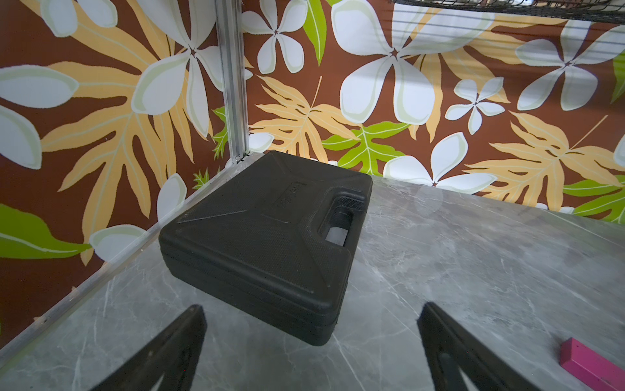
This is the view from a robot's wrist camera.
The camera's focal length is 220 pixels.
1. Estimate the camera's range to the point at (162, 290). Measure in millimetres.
233 millimetres
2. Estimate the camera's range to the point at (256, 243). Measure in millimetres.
210 millimetres
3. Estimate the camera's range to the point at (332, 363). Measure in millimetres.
194 millimetres
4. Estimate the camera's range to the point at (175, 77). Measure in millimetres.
347 millimetres
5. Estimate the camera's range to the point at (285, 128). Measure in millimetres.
526 millimetres
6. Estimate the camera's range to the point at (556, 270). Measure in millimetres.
305 millimetres
